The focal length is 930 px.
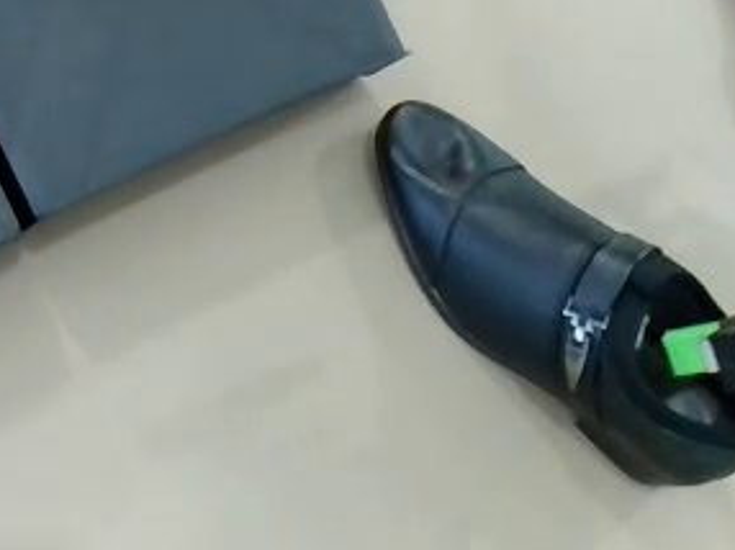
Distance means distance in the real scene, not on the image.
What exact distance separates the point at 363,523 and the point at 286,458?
0.053 m

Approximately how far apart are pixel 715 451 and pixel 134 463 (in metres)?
0.296

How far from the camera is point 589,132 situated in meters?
0.595

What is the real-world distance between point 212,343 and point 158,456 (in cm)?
6.5

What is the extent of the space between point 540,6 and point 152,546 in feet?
1.401

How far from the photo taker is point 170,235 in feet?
1.598

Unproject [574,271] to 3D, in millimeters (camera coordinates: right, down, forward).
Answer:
(106, -3, 471)

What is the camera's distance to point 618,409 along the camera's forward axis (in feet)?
1.524

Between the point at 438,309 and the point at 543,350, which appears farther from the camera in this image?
the point at 438,309

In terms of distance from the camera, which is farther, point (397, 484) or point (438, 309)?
point (438, 309)

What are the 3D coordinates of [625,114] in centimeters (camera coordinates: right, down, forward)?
(17.3, -11.1, 61.1)

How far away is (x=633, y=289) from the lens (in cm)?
46.1

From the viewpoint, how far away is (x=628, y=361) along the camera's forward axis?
0.459 meters

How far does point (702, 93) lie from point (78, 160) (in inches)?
17.44

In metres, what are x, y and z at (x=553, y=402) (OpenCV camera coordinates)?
(0.108, 0.072, 0.528)

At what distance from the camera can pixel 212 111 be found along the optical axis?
1.468 feet

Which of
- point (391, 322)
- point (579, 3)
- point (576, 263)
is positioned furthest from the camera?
point (579, 3)

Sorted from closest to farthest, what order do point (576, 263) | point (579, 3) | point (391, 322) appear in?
point (576, 263), point (391, 322), point (579, 3)

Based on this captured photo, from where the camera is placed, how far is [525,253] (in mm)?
482

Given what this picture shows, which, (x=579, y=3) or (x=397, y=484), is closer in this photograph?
(x=397, y=484)

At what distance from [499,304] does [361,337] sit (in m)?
0.077

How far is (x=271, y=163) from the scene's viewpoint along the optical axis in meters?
0.518

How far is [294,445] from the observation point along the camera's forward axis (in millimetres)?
473
